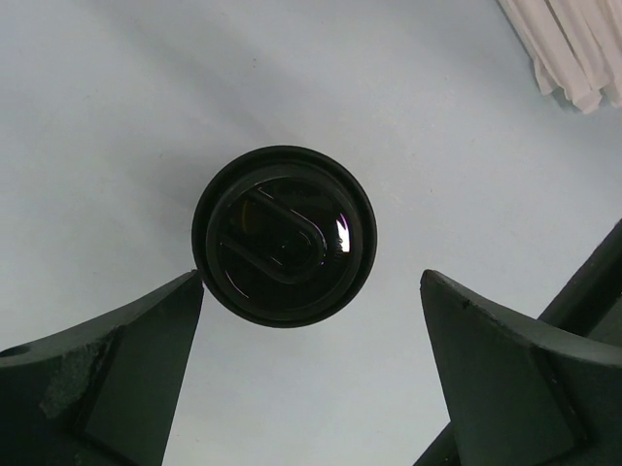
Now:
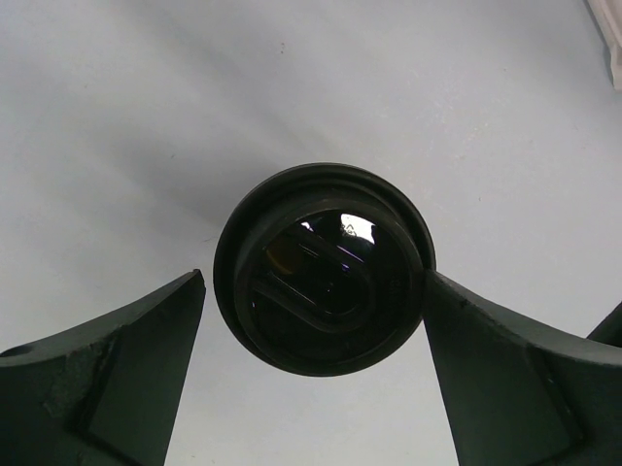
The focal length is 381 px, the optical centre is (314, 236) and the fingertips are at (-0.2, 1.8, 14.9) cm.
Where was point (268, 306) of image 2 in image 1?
[233, 258]
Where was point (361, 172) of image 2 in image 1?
[314, 152]
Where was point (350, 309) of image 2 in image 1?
[302, 263]
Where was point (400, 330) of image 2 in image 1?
[344, 280]
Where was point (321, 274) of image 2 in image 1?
[278, 233]
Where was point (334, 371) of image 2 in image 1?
[291, 317]
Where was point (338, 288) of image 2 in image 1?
[293, 246]
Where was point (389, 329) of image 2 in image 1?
[335, 280]
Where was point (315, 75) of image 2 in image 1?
[283, 84]
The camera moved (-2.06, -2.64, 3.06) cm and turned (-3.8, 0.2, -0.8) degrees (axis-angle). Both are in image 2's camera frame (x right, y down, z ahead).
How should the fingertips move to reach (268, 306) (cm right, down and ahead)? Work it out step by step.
Same point in image 1: (233, 258)
Lens distortion: small
Corrected for the turn = (233, 258) rotated by (3.8, -0.2, 0.8) degrees = (232, 232)
Disparity in y = 232 − 306 = -74 px
Pixels from centre = 232 − 236 = -4 px
Depth = (focal length × move down − pixels from centre × move ahead) ÷ disparity = (381 × (-2.64) − (-4) × 3.06) ÷ (-74) = (-1005.84 − (-12.24)) ÷ (-74) = -993.6 ÷ (-74) = 13.4 cm
Right of the camera = (x − centre x) × depth ÷ focal length = (268 − 314) × 13.4 ÷ 381 = -1.6 cm
Down from the camera = (y − centre y) × depth ÷ focal length = (306 − 236) × 13.4 ÷ 381 = 2.5 cm
From the fingertips = (right, down, depth) − fingertips = (-1.6, 2.5, 13.4) − (-0.2, 1.8, 14.9) = (-1.4, 0.7, -1.5) cm
Is that point where the fingertips would close? yes
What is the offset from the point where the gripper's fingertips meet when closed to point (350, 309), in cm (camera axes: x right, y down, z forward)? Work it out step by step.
Same point in image 1: (302, 263)
Lens distortion: small
Corrected for the turn = (302, 263) rotated by (3.8, -0.2, 0.8) degrees = (301, 238)
Disparity in y = 238 − 309 = -71 px
Pixels from centre = 238 − 236 = 2 px
Depth = (focal length × move down − pixels from centre × move ahead) ÷ disparity = (381 × (-2.64) − 2 × 3.06) ÷ (-71) = (-1005.84 − 6.12) ÷ (-71) = -1011.96 ÷ (-71) = 14.3 cm
Right of the camera = (x − centre x) × depth ÷ focal length = (350 − 314) × 14.3 ÷ 381 = 1.4 cm
Down from the camera = (y − centre y) × depth ÷ focal length = (309 − 236) × 14.3 ÷ 381 = 2.7 cm
From the fingertips = (right, down, depth) − fingertips = (1.4, 2.7, 14.3) − (-0.2, 1.8, 14.9) = (1.6, 0.9, -0.6) cm
Is that point where the fingertips would close? yes
